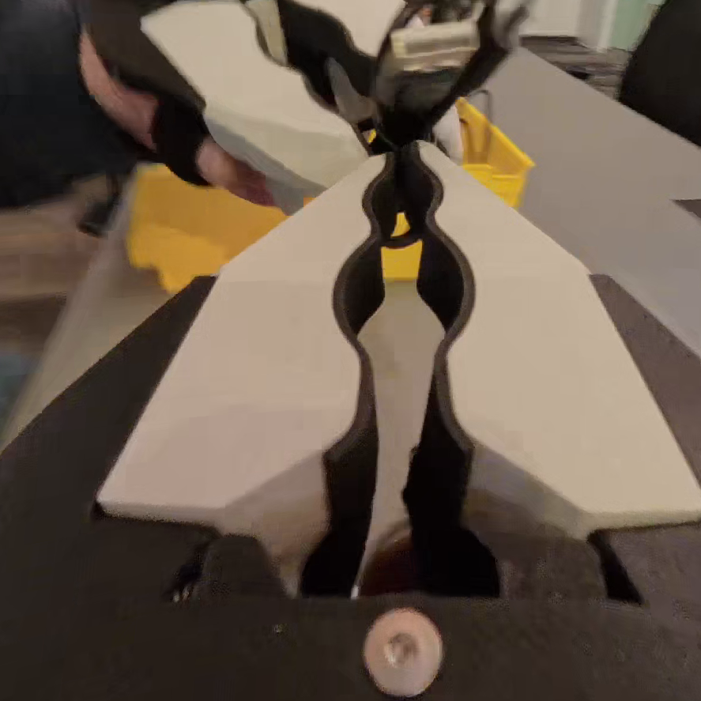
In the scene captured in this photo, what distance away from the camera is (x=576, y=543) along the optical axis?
64 mm

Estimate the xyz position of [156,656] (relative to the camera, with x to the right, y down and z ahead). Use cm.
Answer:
(-1.4, 2.2, 5.7)

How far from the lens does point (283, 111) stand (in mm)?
155

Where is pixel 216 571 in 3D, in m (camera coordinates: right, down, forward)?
(-0.012, 0.019, 0.065)

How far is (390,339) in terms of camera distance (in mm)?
450

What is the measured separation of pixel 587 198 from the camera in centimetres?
65.6

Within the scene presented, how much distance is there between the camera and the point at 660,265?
53.6cm

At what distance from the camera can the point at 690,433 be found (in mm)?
72

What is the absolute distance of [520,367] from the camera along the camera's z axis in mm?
80

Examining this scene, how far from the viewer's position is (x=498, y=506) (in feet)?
0.240

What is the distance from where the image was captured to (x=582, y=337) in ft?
0.273
